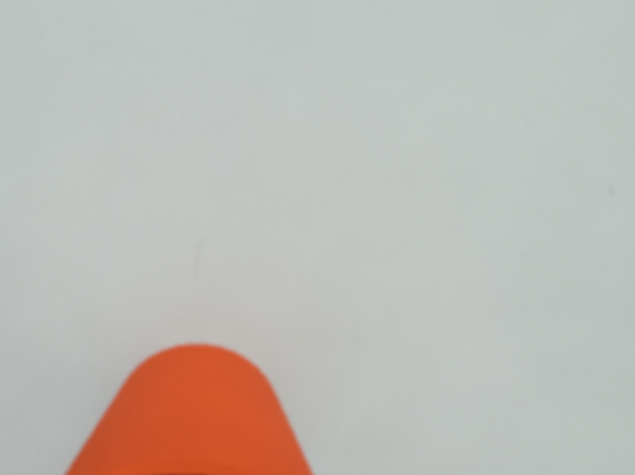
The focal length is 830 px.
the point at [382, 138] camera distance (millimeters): 219
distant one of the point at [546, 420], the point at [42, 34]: point at [546, 420]
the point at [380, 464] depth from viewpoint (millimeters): 241
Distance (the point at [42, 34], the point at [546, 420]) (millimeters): 173
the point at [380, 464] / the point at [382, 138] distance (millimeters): 94
